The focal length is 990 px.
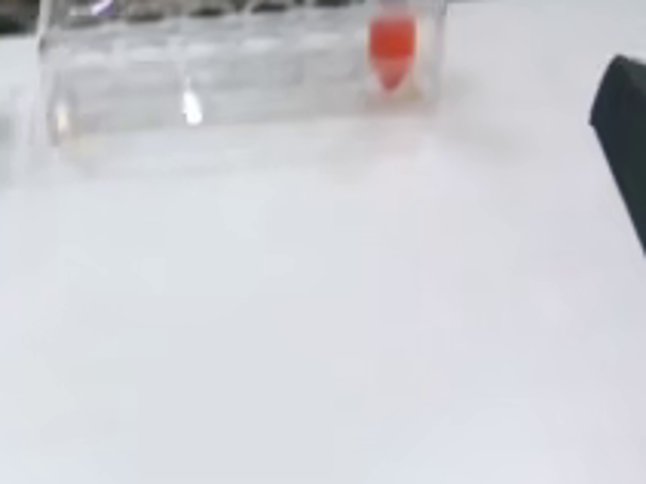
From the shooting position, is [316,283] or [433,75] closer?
[316,283]

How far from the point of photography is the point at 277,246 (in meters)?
0.500

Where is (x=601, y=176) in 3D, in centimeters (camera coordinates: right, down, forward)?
(14.3, -3.7, 56.1)

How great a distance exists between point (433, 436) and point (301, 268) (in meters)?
0.114

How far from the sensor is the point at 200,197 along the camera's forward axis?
0.531 m

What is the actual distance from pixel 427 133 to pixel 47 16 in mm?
235

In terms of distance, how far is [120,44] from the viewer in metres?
0.569

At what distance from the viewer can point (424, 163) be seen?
0.568m

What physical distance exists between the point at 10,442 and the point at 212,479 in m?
0.081

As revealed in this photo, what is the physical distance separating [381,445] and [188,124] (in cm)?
26.8

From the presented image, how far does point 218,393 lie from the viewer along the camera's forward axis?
16.38 inches

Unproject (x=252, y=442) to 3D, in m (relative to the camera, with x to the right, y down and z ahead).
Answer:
(-0.029, 0.077, 0.396)

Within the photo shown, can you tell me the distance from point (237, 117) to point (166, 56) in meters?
0.062

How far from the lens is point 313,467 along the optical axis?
38.8 cm

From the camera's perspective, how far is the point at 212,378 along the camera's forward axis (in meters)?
0.422

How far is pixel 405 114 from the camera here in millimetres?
611

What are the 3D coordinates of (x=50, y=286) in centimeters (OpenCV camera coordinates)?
(-13.1, 2.2, 46.6)

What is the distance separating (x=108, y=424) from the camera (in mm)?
397

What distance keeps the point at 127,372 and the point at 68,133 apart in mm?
210
